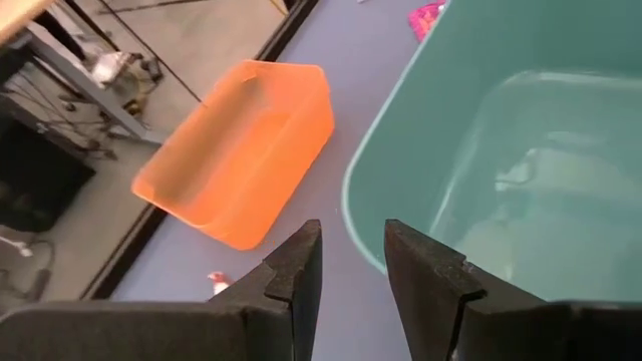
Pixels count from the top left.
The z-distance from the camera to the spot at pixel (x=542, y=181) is 24.0 cm.
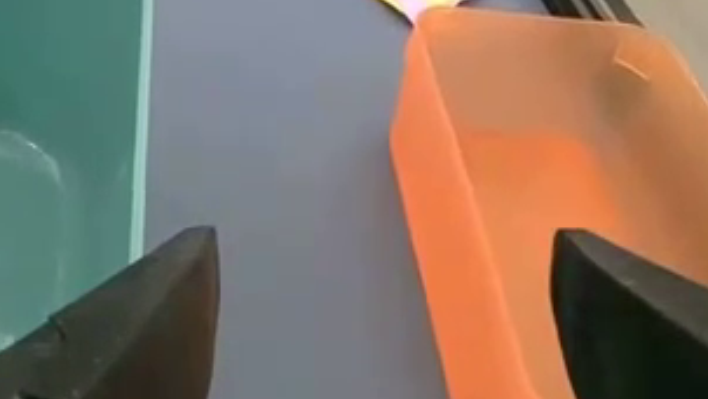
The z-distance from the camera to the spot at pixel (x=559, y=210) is 35.5 cm.
